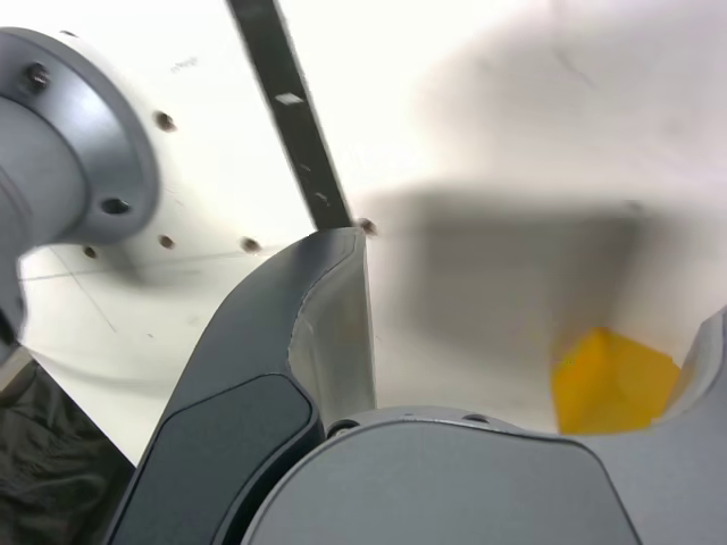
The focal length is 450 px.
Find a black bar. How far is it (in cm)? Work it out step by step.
Location: (298, 125)
Opposite edges: (273, 119), (312, 104)
Span in the image = sqrt((312 - 273)^2 + (119 - 104)^2) = 42 px
Physical span ≈ 1.8 cm
Distance from the camera = focal length * physical span / span in the image = 450 * 1.8 / 42 = 19.3 cm
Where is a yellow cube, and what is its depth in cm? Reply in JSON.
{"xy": [613, 380], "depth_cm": 18.8}
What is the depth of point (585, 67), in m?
0.150
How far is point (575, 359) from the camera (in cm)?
22.2
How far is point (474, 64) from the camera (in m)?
0.157
